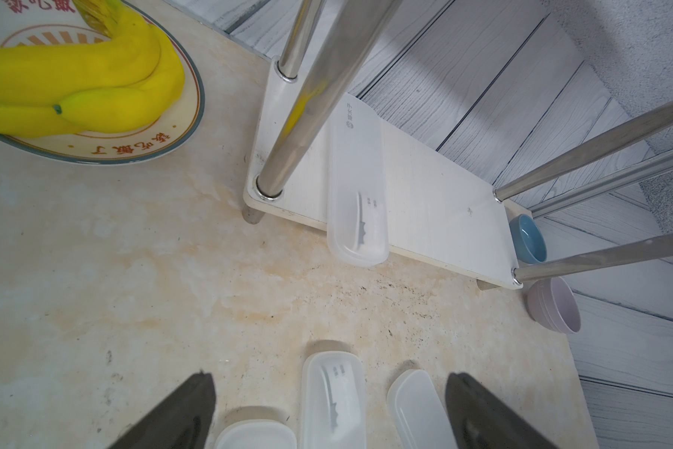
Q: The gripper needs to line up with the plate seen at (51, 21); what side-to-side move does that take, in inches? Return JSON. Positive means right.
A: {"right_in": -10.4}
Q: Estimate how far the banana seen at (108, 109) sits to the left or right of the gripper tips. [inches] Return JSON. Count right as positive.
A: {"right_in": -6.8}
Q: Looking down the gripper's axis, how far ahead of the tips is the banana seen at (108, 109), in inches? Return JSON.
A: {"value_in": 6.5}
